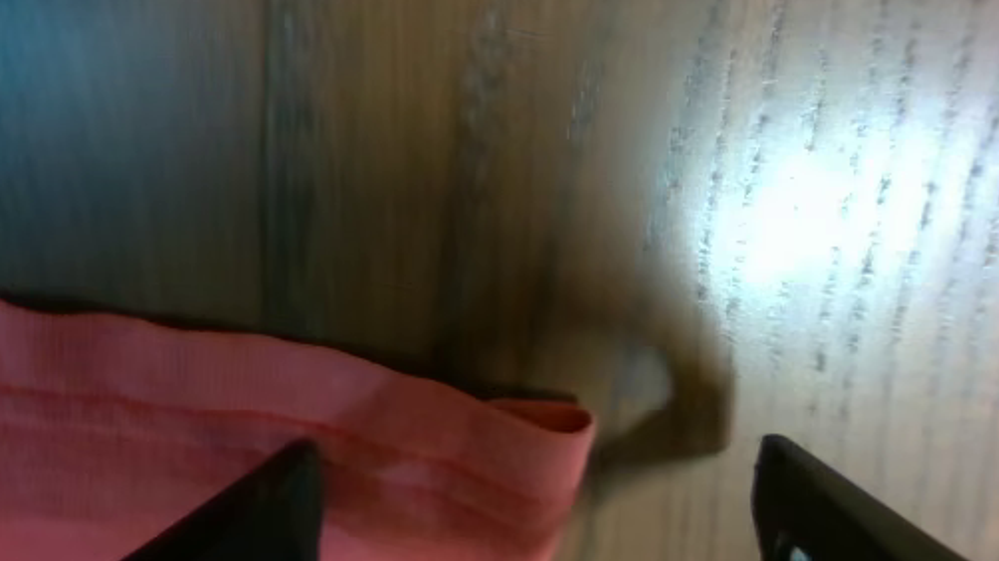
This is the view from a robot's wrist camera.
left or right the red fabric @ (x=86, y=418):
left
